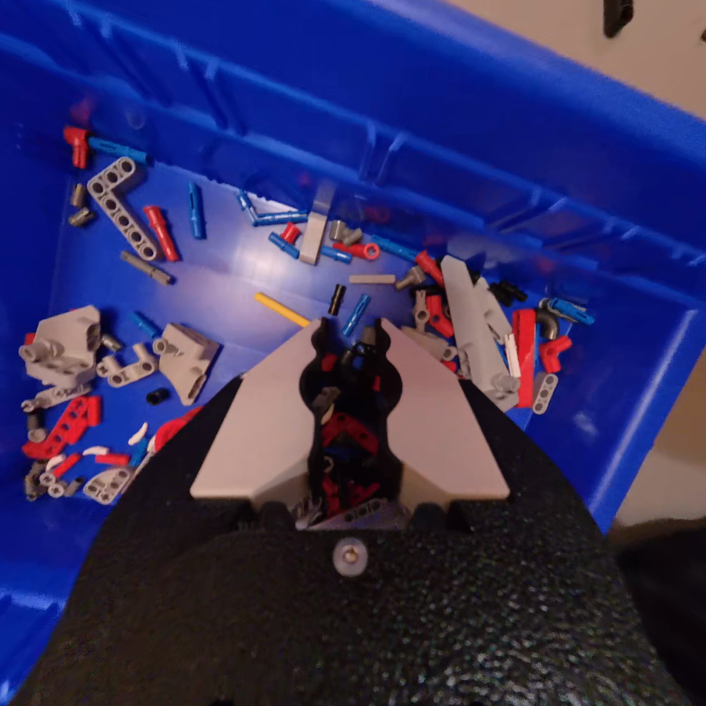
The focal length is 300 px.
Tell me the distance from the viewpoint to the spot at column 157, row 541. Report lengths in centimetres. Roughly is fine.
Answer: It's roughly 6 centimetres from the lens.
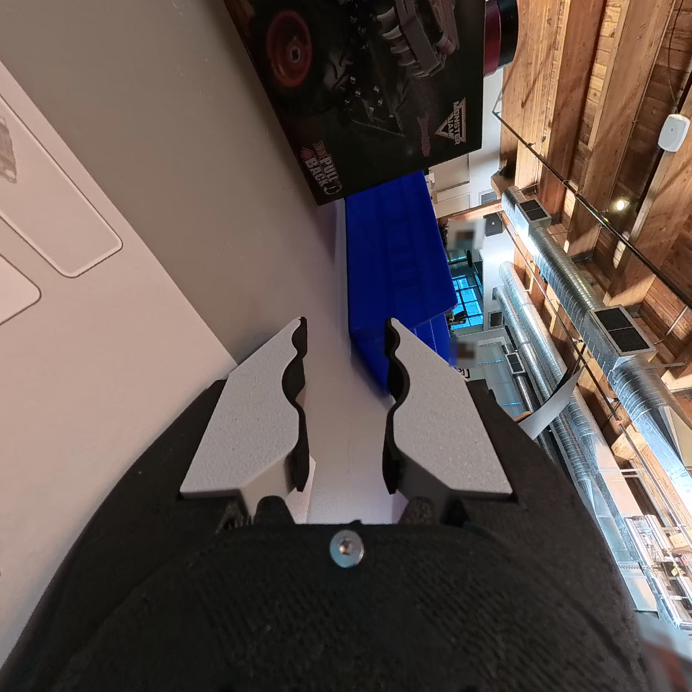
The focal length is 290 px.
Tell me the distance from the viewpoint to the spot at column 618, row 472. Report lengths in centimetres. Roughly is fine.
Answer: It's roughly 410 centimetres from the lens.
